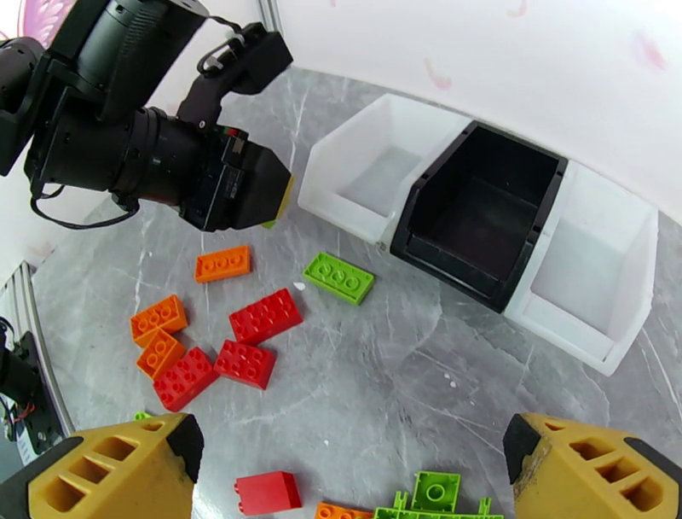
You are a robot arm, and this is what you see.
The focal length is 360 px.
Which direction, right or left, gets the green brick at <436, 489> over to the bright green lego at <332, 274>?
(A) left (B) right
Answer: A
Keeping the bright green lego at <332, 274> where it is, which way must the black bin at <476, 209> be moved to reach it, right or left?
(A) right (B) left
Answer: B
To place the green brick at <436, 489> at the black bin at <476, 209>, would a person move it down or up in the picture?
(A) down (B) up
Answer: B
To put the bright green lego at <332, 274> at the green brick at <436, 489>, which way in the frame must it move? Pick up or down.
(A) down (B) up
Answer: A
Relative to the green brick at <436, 489>, is the bright green lego at <332, 274> closer to or farther from the camera?
(A) farther (B) closer
Answer: A
In the direction the gripper is pointing, would moving 50 cm take the fingertips beyond the black bin at <476, 209>?
(A) Yes (B) No
Answer: A
